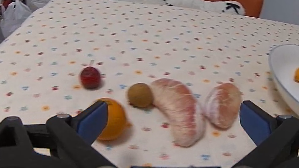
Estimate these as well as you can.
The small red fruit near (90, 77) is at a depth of 24.7 cm.
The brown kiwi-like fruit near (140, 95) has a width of 2.7 cm.
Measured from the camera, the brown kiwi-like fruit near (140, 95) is 23.7 cm away.
